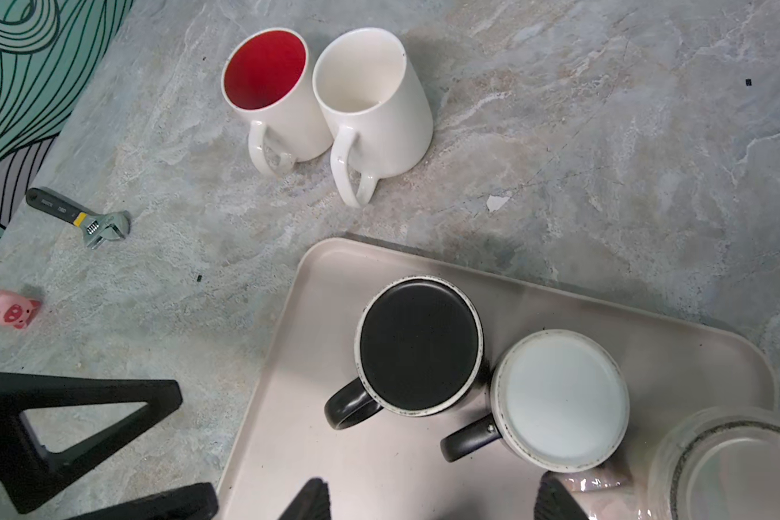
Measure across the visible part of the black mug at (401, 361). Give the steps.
Actual span ≈ 7.4 cm
Opposite edges: (389, 285), (410, 415)
Span in pixels = √((410 − 389)² + (415 − 285)²) = 132 px
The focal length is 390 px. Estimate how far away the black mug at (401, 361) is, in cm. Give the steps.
Depth = focal length × actual span / span in pixels = 390 × 7.4 / 132 = 21.9 cm
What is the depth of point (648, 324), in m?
0.298
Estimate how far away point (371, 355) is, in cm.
23.6
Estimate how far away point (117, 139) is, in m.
0.467
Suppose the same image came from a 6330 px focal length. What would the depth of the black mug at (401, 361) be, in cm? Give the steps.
Depth = focal length × actual span / span in pixels = 6330 × 7.4 / 132 = 354.9 cm
